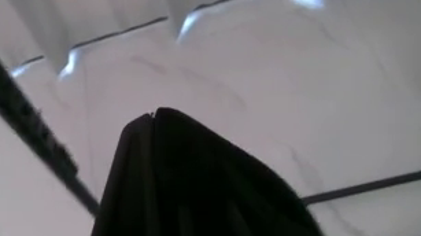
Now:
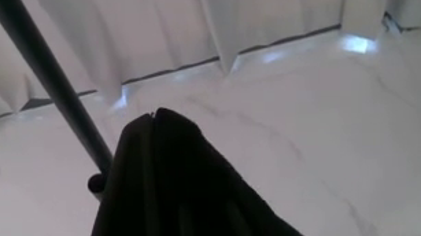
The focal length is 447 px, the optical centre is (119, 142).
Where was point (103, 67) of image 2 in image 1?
[49, 33]
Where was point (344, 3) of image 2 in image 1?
out of view
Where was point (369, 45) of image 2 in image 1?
out of view
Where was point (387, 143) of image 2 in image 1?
[329, 88]
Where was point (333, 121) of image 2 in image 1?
[277, 71]
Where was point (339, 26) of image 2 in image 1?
out of view
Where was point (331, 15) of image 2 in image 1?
out of view
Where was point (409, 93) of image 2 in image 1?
[350, 40]
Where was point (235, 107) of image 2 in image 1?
[180, 65]
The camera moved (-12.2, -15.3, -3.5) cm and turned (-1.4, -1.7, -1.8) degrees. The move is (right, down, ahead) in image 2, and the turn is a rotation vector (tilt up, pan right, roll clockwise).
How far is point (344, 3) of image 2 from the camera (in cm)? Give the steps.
Same point in image 1: out of view, so can't triangulate
Estimated depth: about 131.1 cm
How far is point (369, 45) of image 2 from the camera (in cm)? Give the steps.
Same point in image 1: out of view, so can't triangulate
Estimated depth: about 133.4 cm
